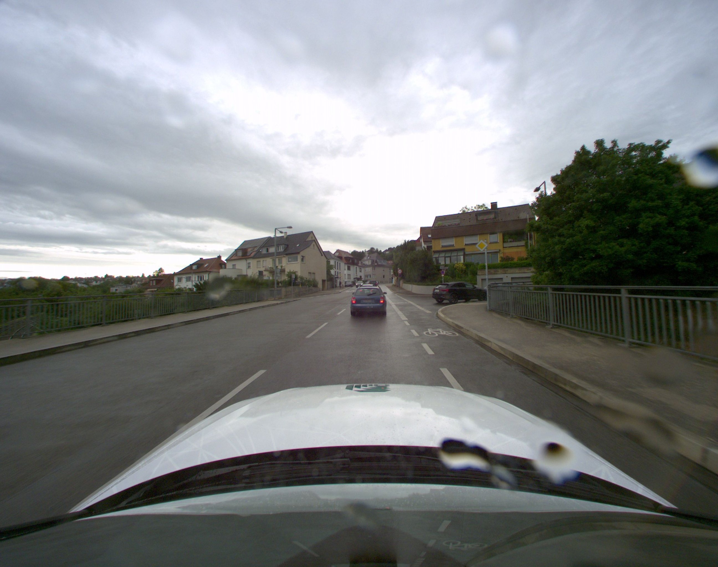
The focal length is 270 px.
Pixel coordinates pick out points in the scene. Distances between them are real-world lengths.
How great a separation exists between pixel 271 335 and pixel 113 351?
3993 millimetres

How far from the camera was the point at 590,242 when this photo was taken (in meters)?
12.9

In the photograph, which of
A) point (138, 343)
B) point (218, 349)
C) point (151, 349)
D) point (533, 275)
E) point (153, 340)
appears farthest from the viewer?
point (533, 275)

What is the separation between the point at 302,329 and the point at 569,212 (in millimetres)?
14454

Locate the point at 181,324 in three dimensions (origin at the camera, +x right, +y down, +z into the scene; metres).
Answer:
(-7.86, 1.83, 11.56)

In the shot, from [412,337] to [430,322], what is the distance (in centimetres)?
298

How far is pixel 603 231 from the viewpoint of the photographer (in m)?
12.5

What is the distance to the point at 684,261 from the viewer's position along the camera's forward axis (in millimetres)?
11103

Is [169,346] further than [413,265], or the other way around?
[413,265]

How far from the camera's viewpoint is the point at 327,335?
26.5 ft

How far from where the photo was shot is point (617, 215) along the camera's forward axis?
44.8 feet

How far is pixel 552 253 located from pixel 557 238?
2.88 ft

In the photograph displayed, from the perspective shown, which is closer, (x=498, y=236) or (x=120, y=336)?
(x=120, y=336)

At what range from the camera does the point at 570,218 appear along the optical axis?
533 inches

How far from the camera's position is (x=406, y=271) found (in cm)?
4712

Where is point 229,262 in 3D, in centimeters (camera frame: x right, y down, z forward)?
(-2936, -416, 5849)

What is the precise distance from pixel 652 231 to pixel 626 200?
1.80 m

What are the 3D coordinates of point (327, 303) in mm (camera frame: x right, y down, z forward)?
(-3084, 1786, 22858)

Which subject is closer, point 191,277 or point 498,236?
point 498,236

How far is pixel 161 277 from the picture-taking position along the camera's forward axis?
76099mm

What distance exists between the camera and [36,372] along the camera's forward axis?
17.9 feet

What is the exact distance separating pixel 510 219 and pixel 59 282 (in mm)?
118532

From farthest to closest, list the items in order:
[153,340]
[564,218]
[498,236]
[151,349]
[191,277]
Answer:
[191,277], [498,236], [564,218], [153,340], [151,349]
